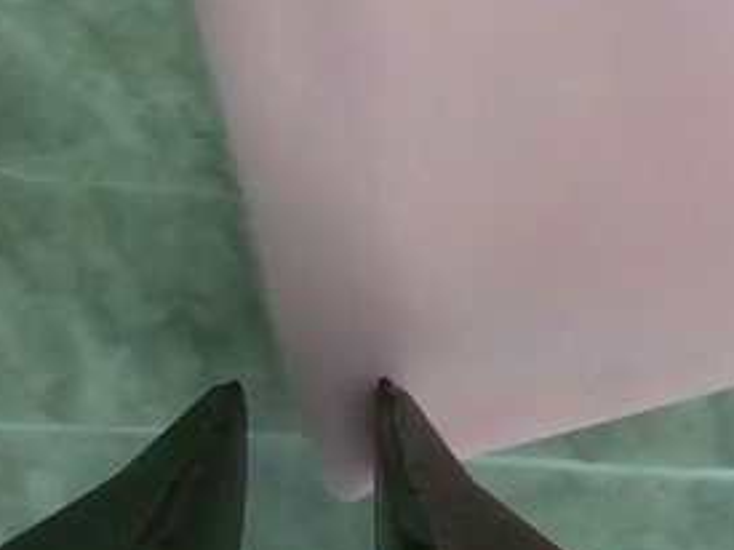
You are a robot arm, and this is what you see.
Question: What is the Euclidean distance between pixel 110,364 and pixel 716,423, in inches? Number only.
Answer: 4.0

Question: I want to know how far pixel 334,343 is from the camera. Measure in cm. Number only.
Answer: 15.8

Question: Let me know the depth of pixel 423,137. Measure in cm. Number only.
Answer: 14.8

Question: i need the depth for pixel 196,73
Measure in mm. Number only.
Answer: 140

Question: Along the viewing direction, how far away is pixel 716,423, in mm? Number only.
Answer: 182

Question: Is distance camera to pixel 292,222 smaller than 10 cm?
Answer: no

